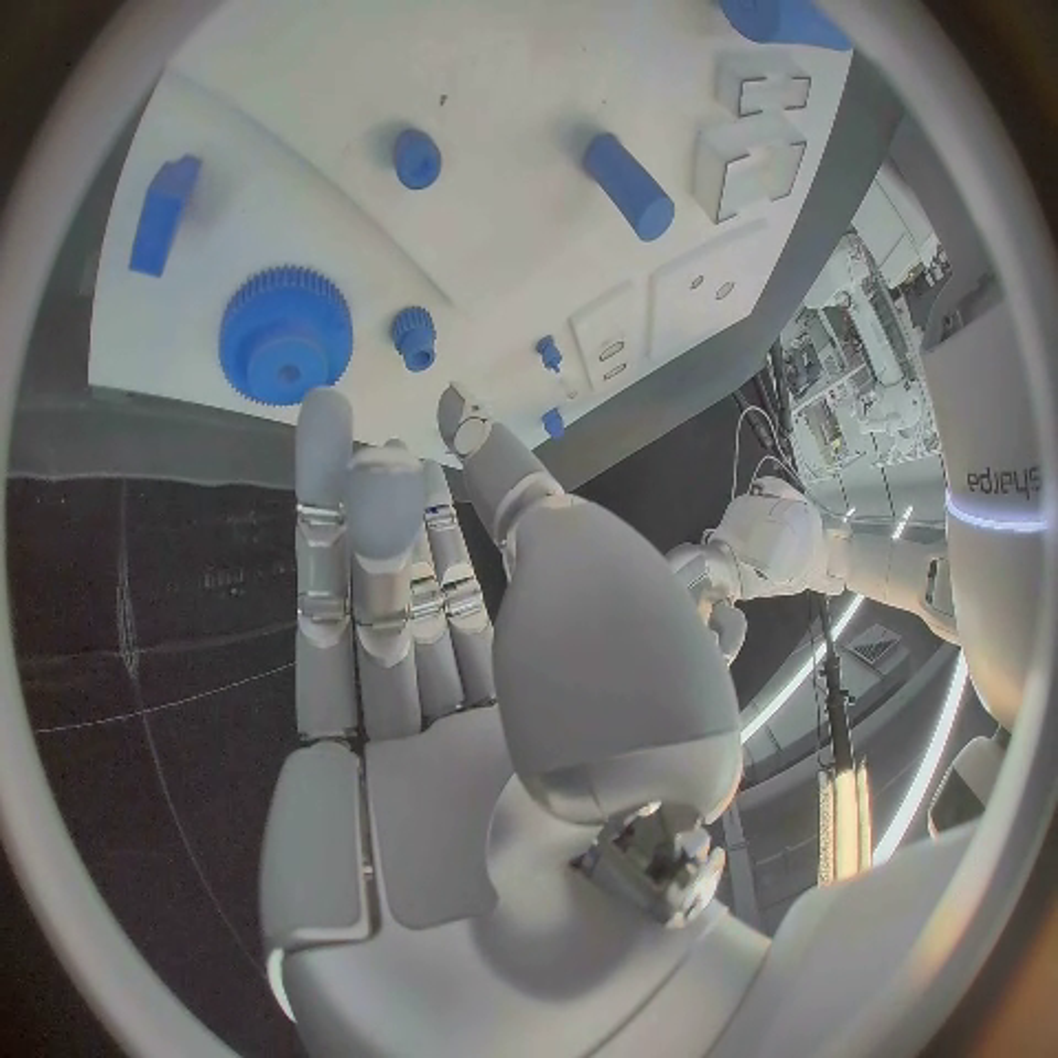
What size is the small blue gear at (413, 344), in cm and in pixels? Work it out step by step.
Physical size ~ 2.7 cm
Edges: (413, 307), (413, 371)
Size in pixels = 371 - 307 = 64 px
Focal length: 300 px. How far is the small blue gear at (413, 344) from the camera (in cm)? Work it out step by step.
Depth = focal length * physical size / size in pixels = 300 * 2.7 / 64 = 12.7 cm
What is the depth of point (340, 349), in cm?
11.5
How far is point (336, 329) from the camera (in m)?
0.10
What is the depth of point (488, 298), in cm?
13.7
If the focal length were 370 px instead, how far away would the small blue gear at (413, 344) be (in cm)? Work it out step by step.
Depth = focal length * physical size / size in pixels = 370 * 2.7 / 64 = 15.6 cm
